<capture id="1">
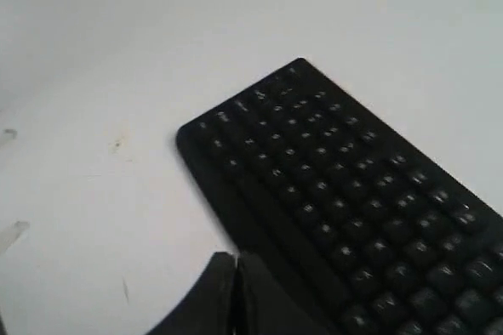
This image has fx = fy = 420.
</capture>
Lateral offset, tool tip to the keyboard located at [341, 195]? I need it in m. Right 0.078 m
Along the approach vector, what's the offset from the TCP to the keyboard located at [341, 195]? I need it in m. 0.170 m
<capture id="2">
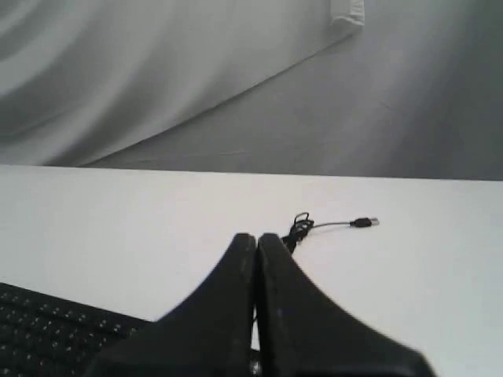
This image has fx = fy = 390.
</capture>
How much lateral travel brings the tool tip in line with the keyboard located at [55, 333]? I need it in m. Left 0.199 m
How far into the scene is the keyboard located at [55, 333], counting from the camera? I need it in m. 0.400 m
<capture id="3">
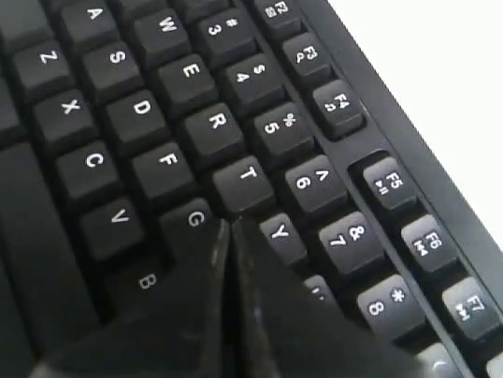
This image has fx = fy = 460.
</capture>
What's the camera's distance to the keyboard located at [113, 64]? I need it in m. 0.144 m
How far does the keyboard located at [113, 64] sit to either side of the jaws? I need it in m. Left 0.035 m
